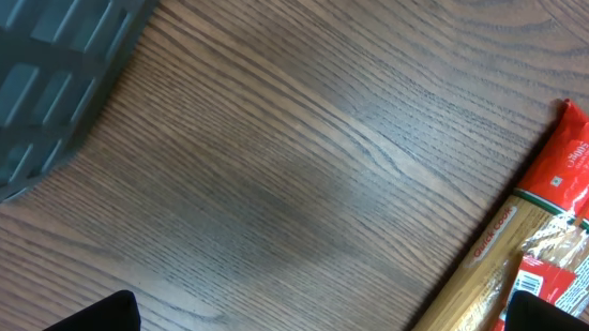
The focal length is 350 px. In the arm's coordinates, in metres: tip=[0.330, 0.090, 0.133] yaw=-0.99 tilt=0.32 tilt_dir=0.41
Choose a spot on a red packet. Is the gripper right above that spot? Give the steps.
Red packet: at (543, 279)
Going straight down, the gripper lands at: (304, 208)
Gap right in the picture ≈ 0.142 m
Gap up in the picture ≈ -0.035 m
Picture right, in the arm's axes = (cos(yaw), sin(yaw)) = (cos(-0.99), sin(-0.99)) = (0.549, -0.836)
Picture up, in the arm's axes = (-sin(yaw), cos(yaw)) = (0.836, 0.549)
Move = gap right · picture right + gap up · picture up = 0.142 · (0.549, -0.836) + (-0.035) · (0.836, 0.549) = (0.049, -0.138) m
Goal = tip + move = (0.330, 0.090) + (0.049, -0.138) = (0.379, -0.048) m
Distance to move = √(0.049² + (-0.138)²) = 0.146 m
Lined up (within 0.02 m)? 0.146 ≥ 0.02, so no
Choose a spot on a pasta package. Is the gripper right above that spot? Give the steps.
Pasta package: at (571, 219)
Going straight down, the gripper lands at: (304, 208)
Gap right in the picture ≈ 0.162 m
Gap up in the picture ≈ 0.000 m
Picture right, in the arm's axes = (cos(yaw), sin(yaw)) = (cos(-0.99), sin(-0.99)) = (0.549, -0.836)
Picture up, in the arm's axes = (-sin(yaw), cos(yaw)) = (0.836, 0.549)
Move = gap right · picture right + gap up · picture up = 0.162 · (0.549, -0.836) + 0.000 · (0.836, 0.549) = (0.089, -0.135) m
Goal = tip + move = (0.330, 0.090) + (0.089, -0.135) = (0.419, -0.045) m
Distance to move = √(0.089² + (-0.135)²) = 0.162 m
Lined up (within 0.02 m)? 0.162 ≥ 0.02, so no
